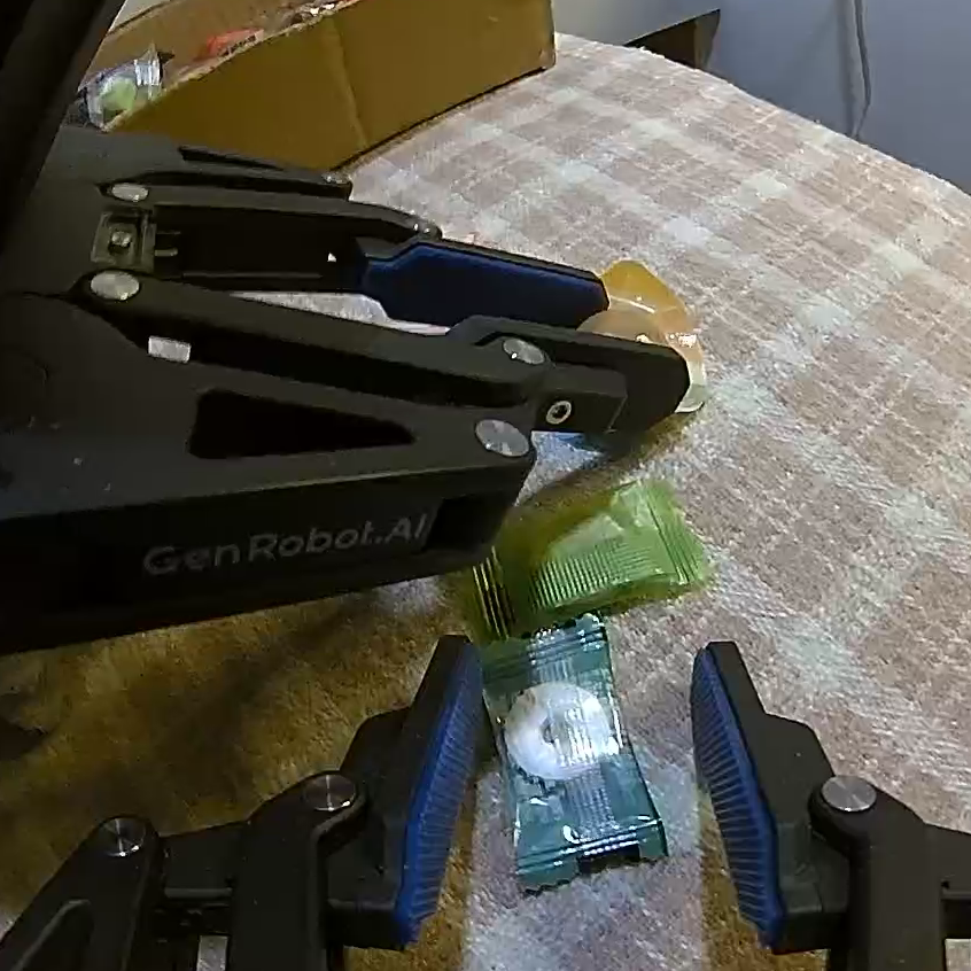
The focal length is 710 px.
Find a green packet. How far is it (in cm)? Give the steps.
Position in the image: (589, 556)
Edges: (472, 585), (687, 527)
Size in pixels = sqrt((687 - 472)^2 + (585 - 527)^2) = 223 px
Physical size: about 4.5 cm
Depth = focal length * physical size / size in pixels = 710 * 4.5 / 223 = 14.3 cm
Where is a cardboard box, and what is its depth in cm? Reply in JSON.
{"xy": [321, 90], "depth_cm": 20.4}
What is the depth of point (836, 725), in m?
0.12
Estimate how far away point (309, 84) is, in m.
0.20
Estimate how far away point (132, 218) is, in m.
0.09
